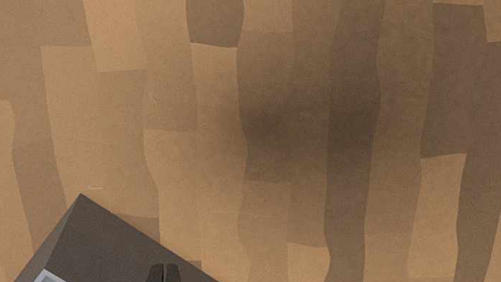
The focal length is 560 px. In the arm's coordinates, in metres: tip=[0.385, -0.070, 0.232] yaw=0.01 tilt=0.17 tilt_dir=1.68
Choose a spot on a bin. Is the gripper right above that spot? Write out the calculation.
Bin: pixel (109, 281)
Where the gripper would land: (192, 76)
Gap right in the image ≈ -0.045 m
Gap up in the image ≈ -0.105 m
Image right, in the arm's axes = (cos(yaw), sin(yaw)) = (cos(0.01), sin(0.01)) = (1.000, 0.010)
Image up, in the arm's axes = (-sin(yaw), cos(yaw)) = (-0.010, 1.000)
Move = gap right × image right + gap up × image up = -0.045 × (1.000, 0.010) + (-0.105) × (-0.010, 1.000) = (-0.044, -0.105) m
New position = tip + move = (0.385, -0.070) + (-0.044, -0.105) = (0.341, -0.175) m
Length of the move = √((-0.044)² + (-0.105)²) = 0.114 m
Lined up (within 0.02 m)? 0.114 ≥ 0.02, so no
